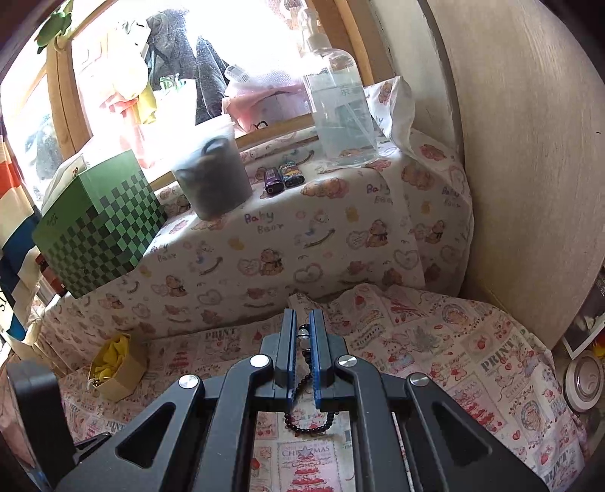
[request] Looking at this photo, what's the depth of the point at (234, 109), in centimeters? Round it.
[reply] 33
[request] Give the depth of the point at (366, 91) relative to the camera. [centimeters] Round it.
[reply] 25
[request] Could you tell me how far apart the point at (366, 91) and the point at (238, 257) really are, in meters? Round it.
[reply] 0.28
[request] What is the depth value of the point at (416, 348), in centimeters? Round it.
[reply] 21
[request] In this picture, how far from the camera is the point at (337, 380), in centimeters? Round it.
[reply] 7
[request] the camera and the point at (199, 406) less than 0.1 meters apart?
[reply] Yes
